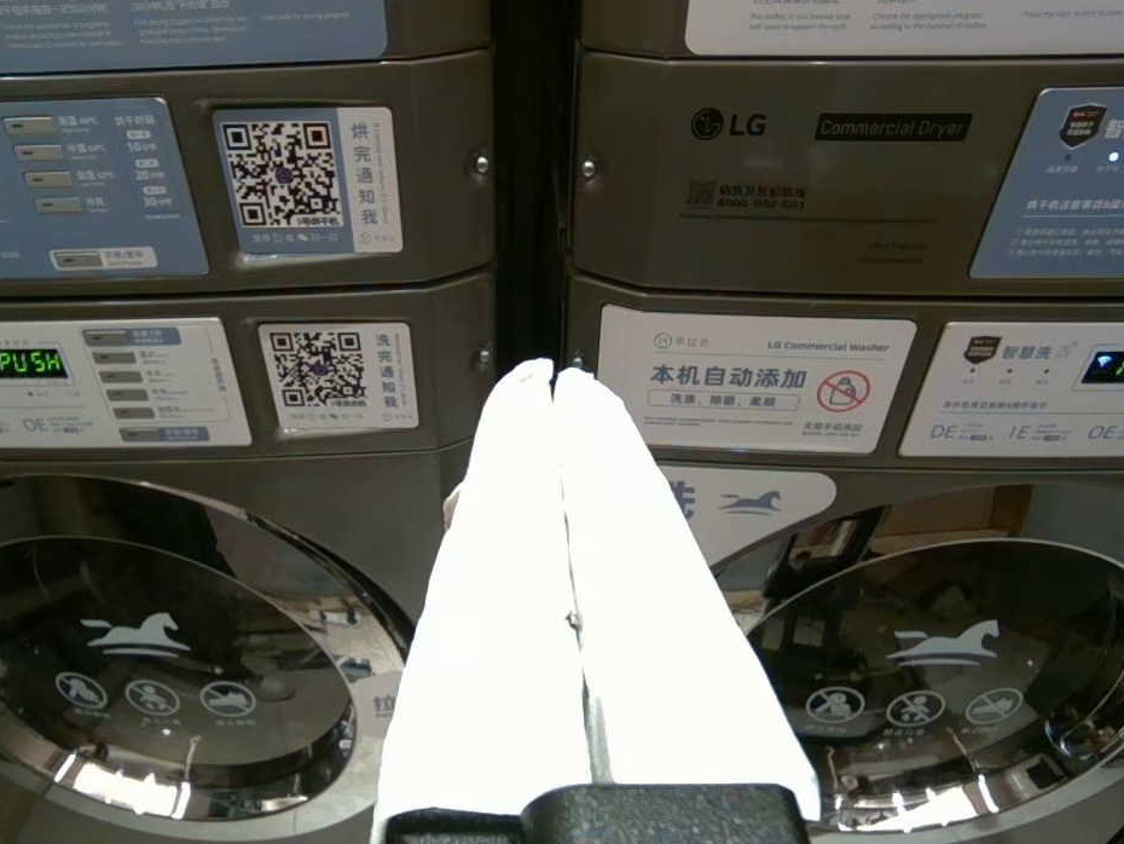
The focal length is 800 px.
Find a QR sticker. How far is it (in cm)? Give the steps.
Pixel: (282, 165)
Edges: (230, 176), (338, 172)
Size in pixels = sqrt((338 - 230)^2 + (176 - 172)^2) = 108 px
Actual size ≈ 6.4 cm
Depth = focal length * actual size / size in pixels = 800 * 6.4 / 108 = 47.4 cm
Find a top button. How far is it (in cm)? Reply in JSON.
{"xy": [35, 125], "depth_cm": 44.7}
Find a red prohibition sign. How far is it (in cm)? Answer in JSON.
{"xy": [846, 385], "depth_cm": 52.9}
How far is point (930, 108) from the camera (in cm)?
41.5
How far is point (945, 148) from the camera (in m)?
0.43
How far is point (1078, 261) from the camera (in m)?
0.46
